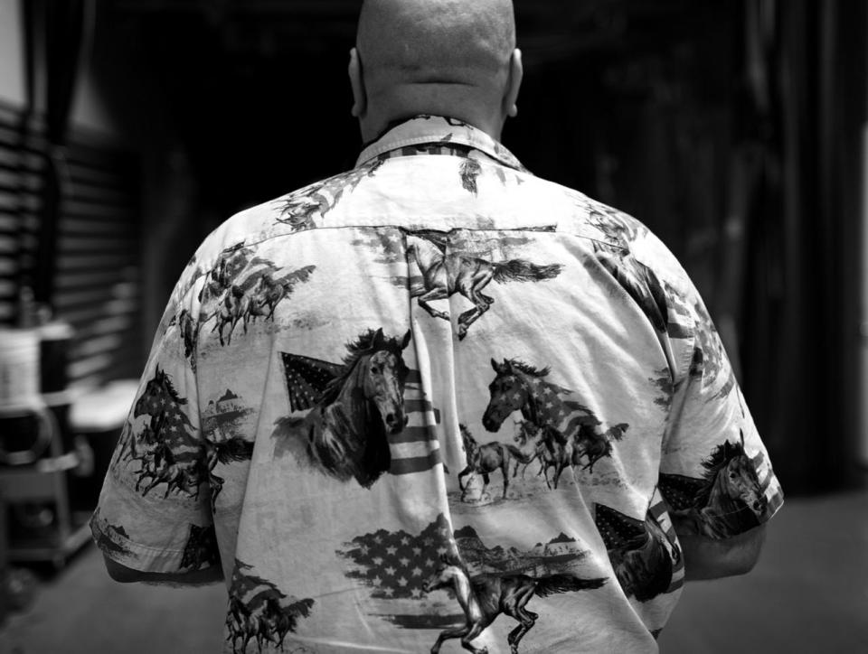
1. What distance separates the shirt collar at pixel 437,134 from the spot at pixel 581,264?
~21 centimeters
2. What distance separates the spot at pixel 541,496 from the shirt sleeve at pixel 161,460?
~38 centimeters
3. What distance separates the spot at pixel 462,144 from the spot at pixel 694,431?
~38 centimeters
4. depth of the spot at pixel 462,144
Looks like 143 centimeters.
